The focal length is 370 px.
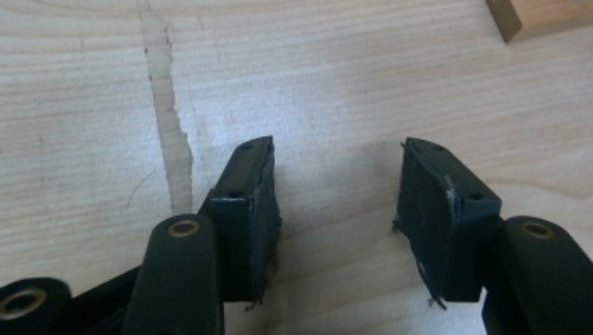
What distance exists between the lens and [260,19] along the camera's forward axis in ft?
0.417

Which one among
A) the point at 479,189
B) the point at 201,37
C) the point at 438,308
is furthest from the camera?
the point at 201,37

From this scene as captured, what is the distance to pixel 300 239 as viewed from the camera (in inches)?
4.31

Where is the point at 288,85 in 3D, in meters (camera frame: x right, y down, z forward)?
(-0.002, -0.028, 0.121)

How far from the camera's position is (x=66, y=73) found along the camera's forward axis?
0.407ft

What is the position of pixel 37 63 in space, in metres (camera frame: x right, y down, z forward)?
(-0.088, -0.036, 0.125)

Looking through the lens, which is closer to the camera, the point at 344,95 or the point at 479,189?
the point at 479,189

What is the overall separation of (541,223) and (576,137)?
0.220 feet

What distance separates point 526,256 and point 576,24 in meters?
0.105

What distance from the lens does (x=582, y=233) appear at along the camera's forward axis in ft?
0.353

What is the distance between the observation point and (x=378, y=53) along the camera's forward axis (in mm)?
123

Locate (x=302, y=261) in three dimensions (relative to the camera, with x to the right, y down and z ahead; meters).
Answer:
(0.002, 0.028, 0.108)

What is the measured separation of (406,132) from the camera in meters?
0.116

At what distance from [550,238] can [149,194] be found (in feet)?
0.339

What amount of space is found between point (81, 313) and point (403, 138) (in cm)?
9.4

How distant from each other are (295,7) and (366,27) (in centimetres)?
2.6

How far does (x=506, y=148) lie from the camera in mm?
114

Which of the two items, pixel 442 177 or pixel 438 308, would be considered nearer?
pixel 442 177

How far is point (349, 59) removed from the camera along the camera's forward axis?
0.403 feet

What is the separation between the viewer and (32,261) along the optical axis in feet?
0.359

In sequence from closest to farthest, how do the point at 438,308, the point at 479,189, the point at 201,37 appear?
the point at 479,189 < the point at 438,308 < the point at 201,37
